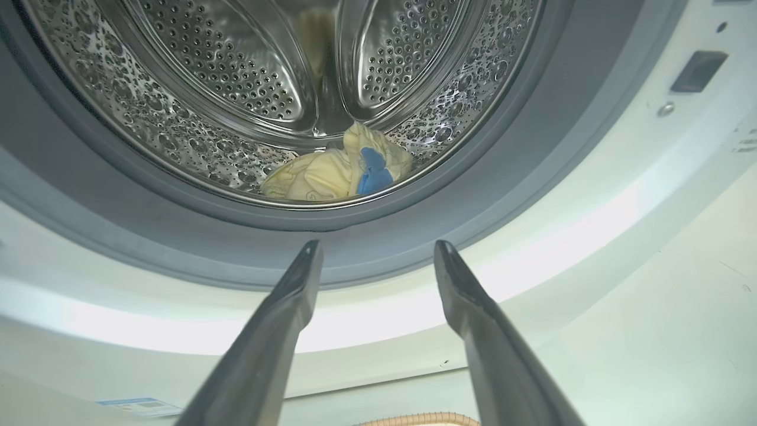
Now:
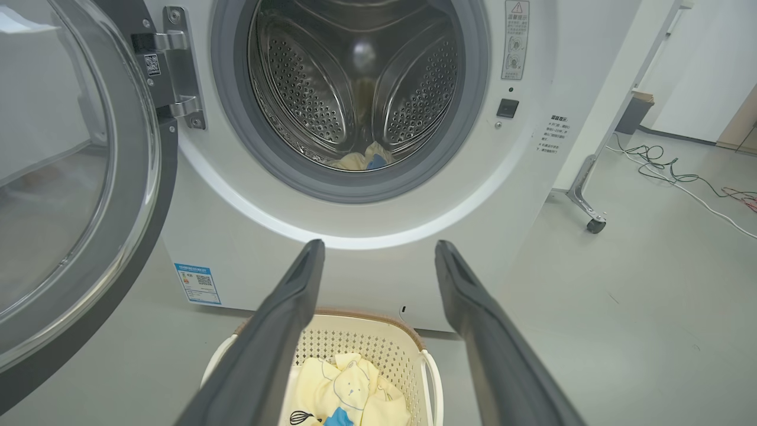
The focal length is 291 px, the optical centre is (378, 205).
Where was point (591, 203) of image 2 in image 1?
hidden
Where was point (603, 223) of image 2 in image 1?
hidden
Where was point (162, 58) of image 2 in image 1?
out of view
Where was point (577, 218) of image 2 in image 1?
hidden
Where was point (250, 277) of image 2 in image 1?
hidden
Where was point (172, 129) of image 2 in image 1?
out of view
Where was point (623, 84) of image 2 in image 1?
out of view
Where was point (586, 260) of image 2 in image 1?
hidden
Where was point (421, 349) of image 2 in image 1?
out of view
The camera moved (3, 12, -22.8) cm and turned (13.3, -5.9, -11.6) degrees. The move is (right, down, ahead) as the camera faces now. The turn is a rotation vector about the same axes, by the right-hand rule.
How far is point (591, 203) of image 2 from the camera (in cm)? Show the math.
Same point in image 1: hidden, so can't triangulate
Depth ≈ 118.7 cm
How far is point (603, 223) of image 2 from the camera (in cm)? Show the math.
Same point in image 1: hidden, so can't triangulate
Depth ≈ 103.3 cm
